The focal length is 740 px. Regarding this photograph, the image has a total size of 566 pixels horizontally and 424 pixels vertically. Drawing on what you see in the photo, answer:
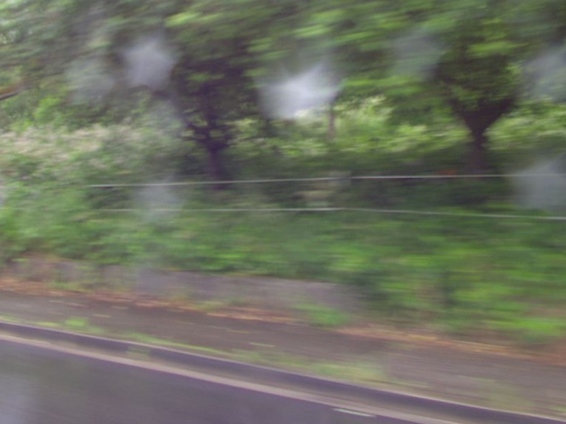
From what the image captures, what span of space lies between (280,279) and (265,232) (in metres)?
0.92

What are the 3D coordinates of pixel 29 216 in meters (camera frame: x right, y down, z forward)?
(-4.33, 0.08, 12.12)

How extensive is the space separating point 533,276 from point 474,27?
2061 millimetres

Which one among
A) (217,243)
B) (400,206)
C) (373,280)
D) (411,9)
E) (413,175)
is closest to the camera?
(411,9)

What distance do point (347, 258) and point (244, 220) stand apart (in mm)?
2535

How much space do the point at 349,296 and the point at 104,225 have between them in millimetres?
3832

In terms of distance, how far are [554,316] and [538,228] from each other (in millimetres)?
2096

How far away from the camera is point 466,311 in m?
7.00

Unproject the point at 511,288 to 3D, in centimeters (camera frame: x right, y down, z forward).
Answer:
(193, 63, 690)

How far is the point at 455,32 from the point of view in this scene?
630cm

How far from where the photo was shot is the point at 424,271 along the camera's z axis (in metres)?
7.66

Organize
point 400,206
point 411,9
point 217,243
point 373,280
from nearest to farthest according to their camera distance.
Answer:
1. point 411,9
2. point 373,280
3. point 217,243
4. point 400,206

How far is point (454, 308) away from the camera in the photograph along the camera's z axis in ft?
23.6

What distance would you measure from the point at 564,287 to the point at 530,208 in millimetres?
2101

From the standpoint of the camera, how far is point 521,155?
11.1 m

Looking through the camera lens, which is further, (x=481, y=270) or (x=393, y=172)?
(x=393, y=172)

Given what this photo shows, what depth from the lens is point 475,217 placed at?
27.0 ft

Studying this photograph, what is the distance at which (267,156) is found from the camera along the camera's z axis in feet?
42.9

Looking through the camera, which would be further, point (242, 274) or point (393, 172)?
point (393, 172)

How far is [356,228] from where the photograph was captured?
326 inches

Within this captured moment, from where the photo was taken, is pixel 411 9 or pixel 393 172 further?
pixel 393 172

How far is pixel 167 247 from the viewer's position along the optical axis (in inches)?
349

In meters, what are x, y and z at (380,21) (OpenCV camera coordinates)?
(0.78, -1.53, 6.27)
